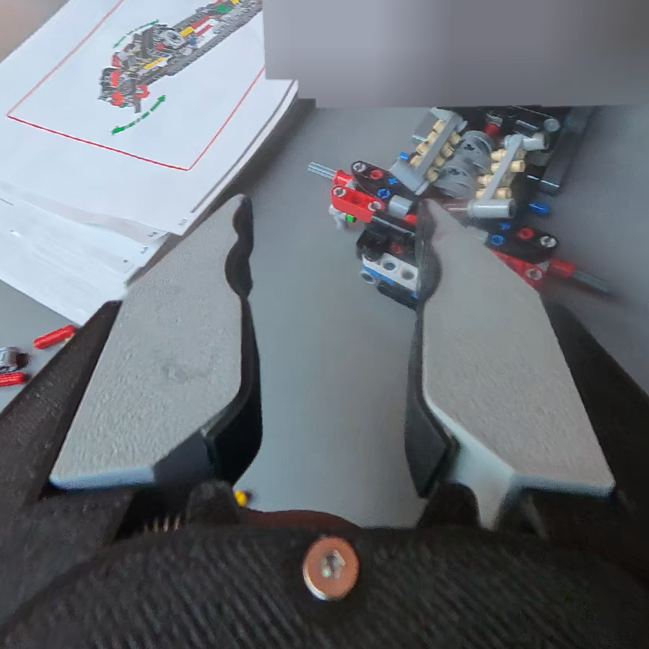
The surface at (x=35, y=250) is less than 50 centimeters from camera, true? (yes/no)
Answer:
yes
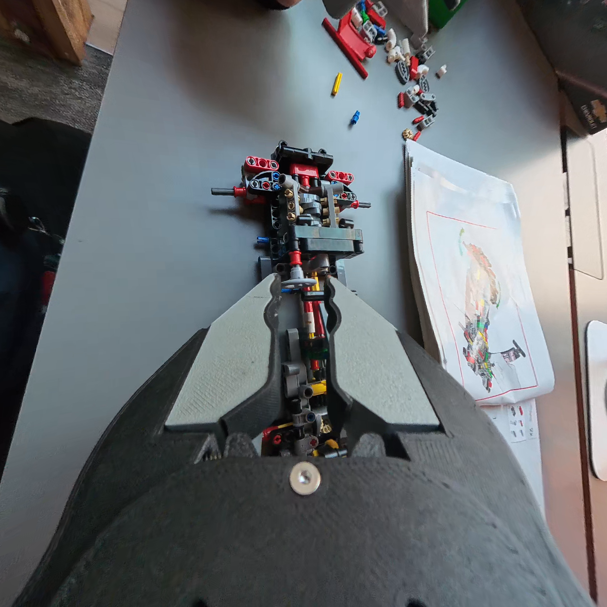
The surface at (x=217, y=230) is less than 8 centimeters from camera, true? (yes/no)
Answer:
no
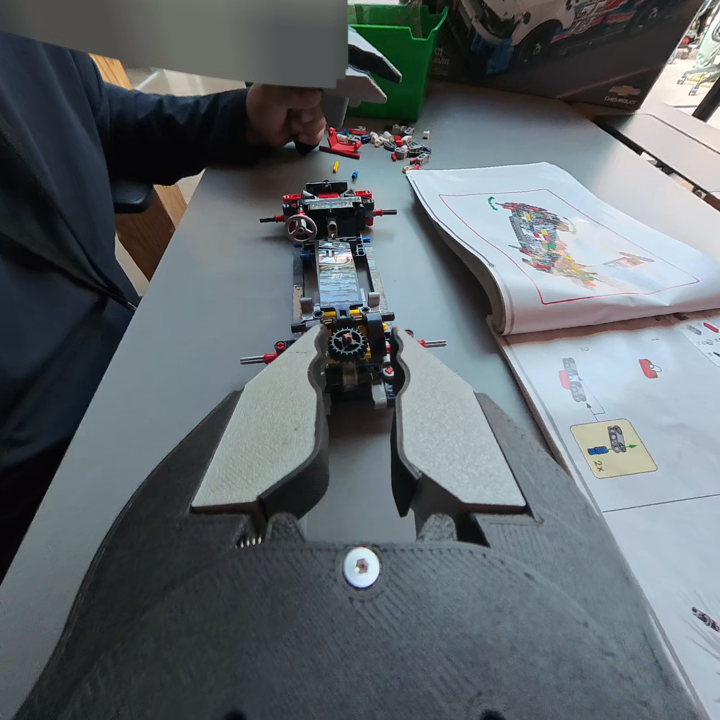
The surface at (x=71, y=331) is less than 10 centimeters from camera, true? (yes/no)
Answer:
no
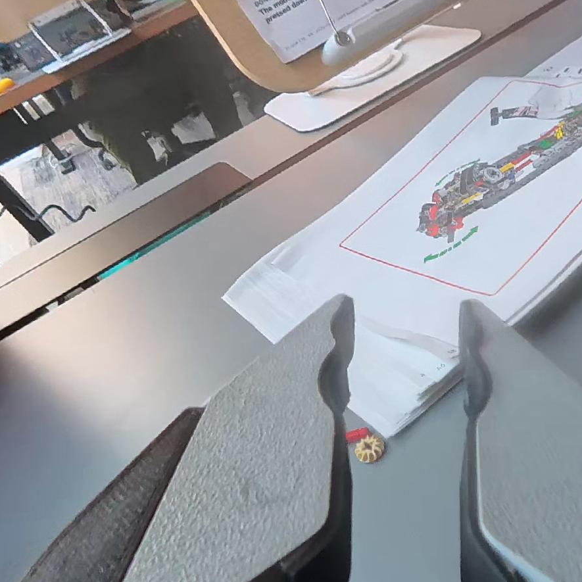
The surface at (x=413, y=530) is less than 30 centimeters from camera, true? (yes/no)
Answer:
yes
